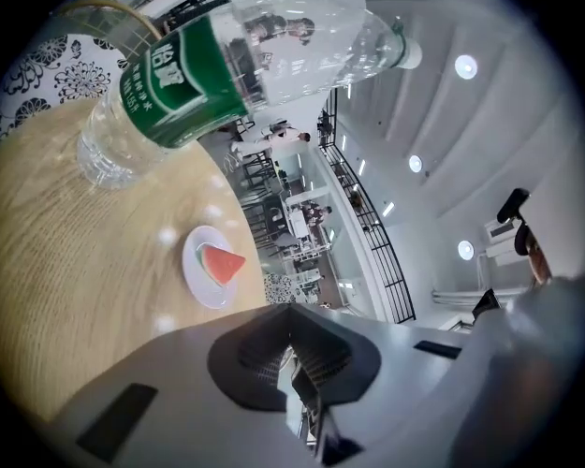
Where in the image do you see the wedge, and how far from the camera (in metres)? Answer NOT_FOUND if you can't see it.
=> 219,264, 0.2 m
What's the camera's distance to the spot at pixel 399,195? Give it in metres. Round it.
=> That's 4.0 m.
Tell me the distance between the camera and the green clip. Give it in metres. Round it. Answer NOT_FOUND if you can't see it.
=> NOT_FOUND
